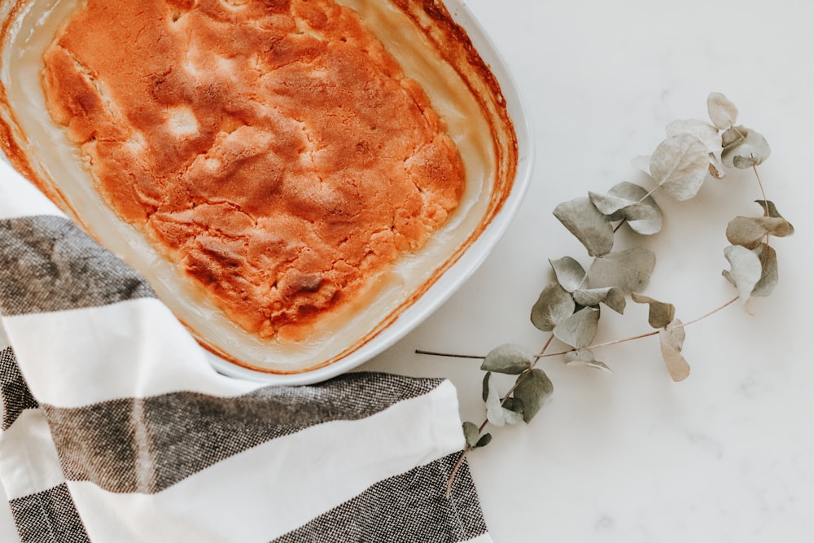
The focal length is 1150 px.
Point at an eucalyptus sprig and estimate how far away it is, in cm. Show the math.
Pixel: (635, 265)
Opposite edges: (449, 490), (762, 135)
Apparent span = sqrt((762 - 449)**2 + (490 - 135)**2) = 473 px
Physical span ~ 25.4 cm
Depth = focal length * physical span / apparent span = 1150 * 25.4 / 473 = 61.8 cm
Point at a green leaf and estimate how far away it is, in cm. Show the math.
Pixel: (630, 208)
Opposite edges: (589, 192), (662, 222)
Apparent span = sqrt((662 - 589)**2 + (222 - 192)**2) = 79 px
Physical span ~ 4.3 cm
Depth = focal length * physical span / apparent span = 1150 * 4.3 / 79 = 62.6 cm
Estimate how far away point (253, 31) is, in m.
0.618
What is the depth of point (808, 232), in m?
0.648
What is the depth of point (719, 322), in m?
0.642
